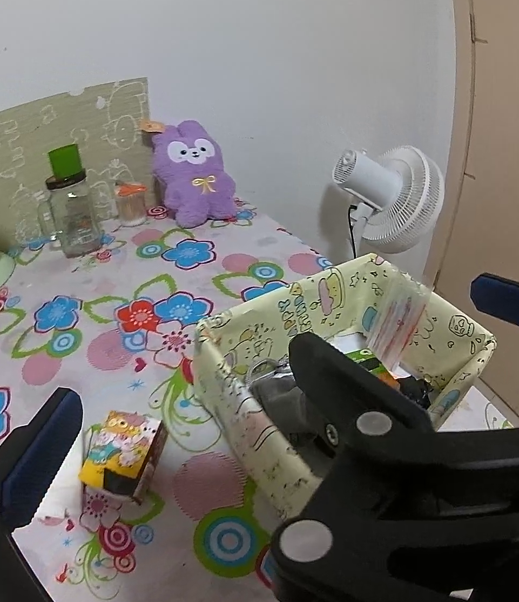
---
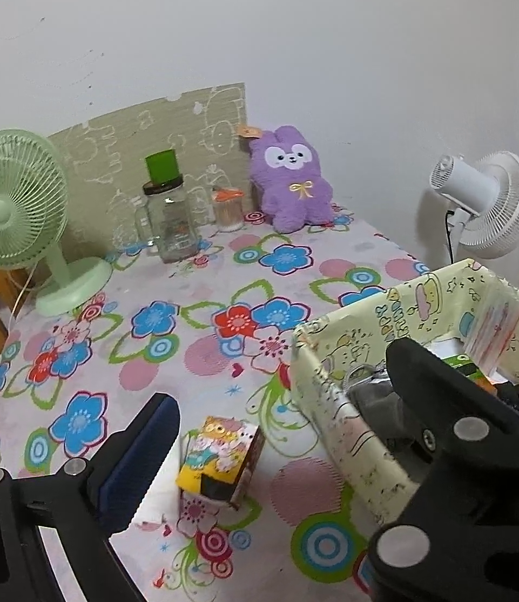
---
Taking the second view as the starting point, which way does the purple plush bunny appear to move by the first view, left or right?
Left
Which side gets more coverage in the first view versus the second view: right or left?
Right
